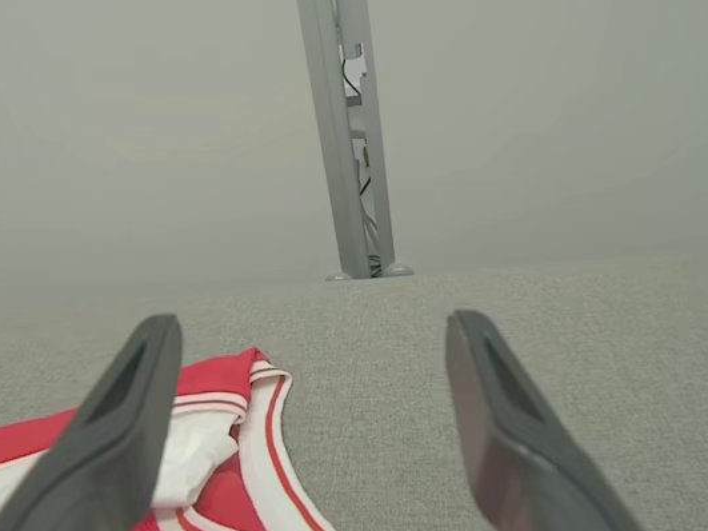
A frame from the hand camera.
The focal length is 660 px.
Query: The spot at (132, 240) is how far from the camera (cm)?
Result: 81.0 cm
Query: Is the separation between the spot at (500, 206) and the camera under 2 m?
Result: yep
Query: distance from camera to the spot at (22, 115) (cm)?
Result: 74.8 cm
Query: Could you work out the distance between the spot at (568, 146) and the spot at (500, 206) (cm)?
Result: 9.8 cm
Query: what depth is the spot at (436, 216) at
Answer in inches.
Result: 30.9 in
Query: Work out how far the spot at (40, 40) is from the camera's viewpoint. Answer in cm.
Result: 70.8 cm
